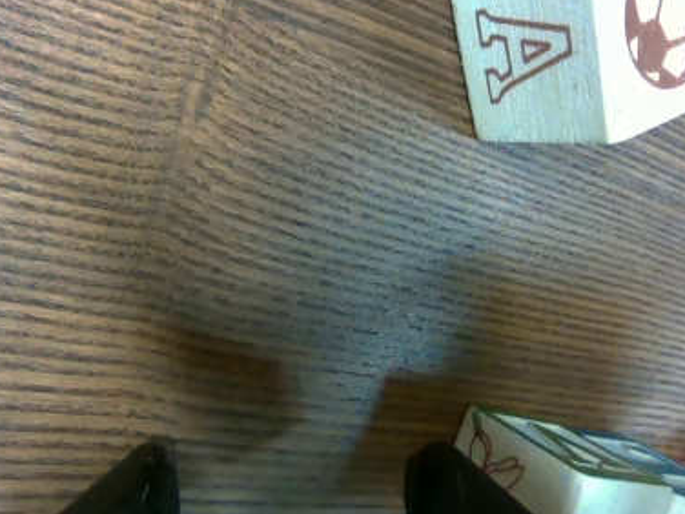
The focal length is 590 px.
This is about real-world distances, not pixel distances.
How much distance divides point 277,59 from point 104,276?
43 millimetres

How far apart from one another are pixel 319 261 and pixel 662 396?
0.370 ft

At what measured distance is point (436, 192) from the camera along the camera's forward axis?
0.372 feet

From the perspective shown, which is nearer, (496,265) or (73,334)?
(73,334)

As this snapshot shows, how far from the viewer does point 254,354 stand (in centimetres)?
10.1

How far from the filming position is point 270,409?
0.105 metres

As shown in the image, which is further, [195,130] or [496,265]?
[496,265]

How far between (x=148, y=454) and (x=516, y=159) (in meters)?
0.088

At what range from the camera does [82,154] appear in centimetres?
8.2

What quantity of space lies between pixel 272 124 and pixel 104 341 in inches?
1.70

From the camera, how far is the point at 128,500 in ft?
0.238

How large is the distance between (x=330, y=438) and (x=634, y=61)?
0.265 ft

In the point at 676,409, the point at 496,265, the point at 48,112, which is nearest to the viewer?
the point at 48,112

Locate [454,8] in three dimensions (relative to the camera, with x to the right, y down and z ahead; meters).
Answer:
(0.019, -0.043, 0.105)

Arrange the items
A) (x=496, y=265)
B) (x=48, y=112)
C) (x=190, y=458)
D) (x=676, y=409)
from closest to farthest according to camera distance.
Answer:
(x=48, y=112) < (x=190, y=458) < (x=496, y=265) < (x=676, y=409)

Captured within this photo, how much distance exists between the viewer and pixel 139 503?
0.253 feet

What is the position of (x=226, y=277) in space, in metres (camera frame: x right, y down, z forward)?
(-0.019, 0.003, 0.096)

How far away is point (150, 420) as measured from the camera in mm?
94

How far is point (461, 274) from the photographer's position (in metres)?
0.121

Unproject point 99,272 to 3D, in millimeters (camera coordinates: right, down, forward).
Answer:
(-36, 2, 86)

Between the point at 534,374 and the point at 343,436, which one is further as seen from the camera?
the point at 534,374

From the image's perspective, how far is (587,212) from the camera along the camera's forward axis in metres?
0.135
